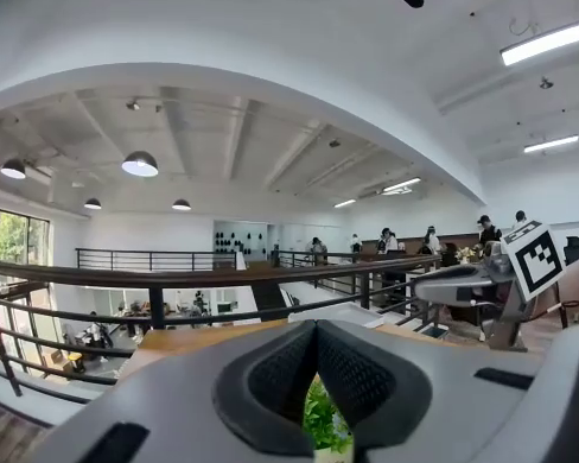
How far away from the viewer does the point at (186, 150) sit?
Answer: 14.0 ft
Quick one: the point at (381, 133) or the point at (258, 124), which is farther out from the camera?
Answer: the point at (258, 124)
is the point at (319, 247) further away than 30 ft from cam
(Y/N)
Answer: N
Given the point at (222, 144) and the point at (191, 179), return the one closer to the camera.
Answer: the point at (222, 144)
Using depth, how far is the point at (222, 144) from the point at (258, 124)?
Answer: 3.9 ft
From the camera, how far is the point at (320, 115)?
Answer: 4.1 ft
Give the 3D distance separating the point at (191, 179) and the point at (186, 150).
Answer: 4.9 ft
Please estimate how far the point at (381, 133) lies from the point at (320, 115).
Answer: 1.9 ft
